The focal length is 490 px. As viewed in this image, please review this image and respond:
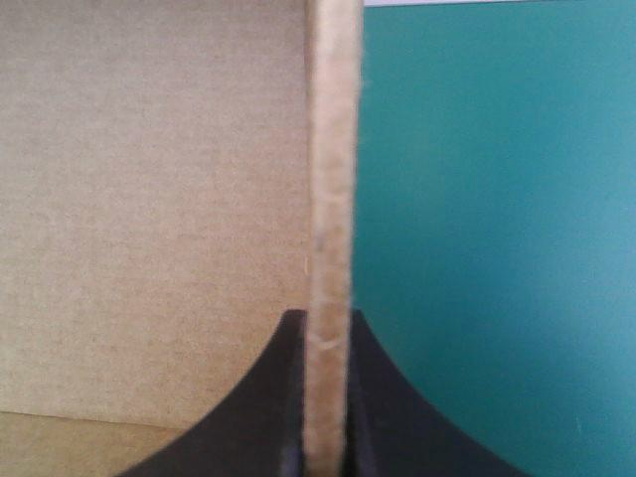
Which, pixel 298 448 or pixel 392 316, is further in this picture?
pixel 392 316

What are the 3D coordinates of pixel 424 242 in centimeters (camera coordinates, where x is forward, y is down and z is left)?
(44.1, 2.5, -9.7)

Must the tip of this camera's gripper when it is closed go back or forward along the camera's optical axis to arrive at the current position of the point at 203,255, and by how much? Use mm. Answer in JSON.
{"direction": "forward", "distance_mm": 43}

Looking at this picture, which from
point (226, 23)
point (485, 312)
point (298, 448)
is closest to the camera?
point (298, 448)

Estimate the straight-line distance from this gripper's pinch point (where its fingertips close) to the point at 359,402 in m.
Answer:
0.043

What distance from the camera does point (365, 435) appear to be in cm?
6.9

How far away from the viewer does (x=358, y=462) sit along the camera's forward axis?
6.4 centimetres

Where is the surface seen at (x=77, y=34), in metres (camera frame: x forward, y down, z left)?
(0.157, -0.057, 0.076)

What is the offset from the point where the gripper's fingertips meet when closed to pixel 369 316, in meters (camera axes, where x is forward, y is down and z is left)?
(0.318, 0.059, -0.046)

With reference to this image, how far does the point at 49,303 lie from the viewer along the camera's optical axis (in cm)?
17.2

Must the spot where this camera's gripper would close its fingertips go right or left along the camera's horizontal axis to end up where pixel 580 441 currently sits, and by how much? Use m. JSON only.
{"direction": "right", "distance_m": 0.173}

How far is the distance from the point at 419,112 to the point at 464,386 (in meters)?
0.265

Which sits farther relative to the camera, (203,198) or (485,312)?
(485,312)

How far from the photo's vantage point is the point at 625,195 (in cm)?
37.1

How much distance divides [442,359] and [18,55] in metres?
0.347

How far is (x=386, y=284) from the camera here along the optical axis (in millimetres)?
444

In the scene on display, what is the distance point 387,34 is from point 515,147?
0.225 m

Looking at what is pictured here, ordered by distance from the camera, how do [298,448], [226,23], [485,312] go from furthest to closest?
[485,312] > [226,23] > [298,448]

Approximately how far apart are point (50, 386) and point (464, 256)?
32.8cm

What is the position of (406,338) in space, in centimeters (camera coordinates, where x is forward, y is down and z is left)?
(41.5, 10.4, -7.6)

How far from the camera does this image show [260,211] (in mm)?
162

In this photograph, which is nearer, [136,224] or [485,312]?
[136,224]

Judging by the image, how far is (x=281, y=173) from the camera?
16.0 cm

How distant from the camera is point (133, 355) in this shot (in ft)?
0.561

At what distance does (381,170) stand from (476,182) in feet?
0.322

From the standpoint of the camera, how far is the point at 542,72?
44.9cm

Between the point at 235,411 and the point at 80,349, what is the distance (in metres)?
0.121
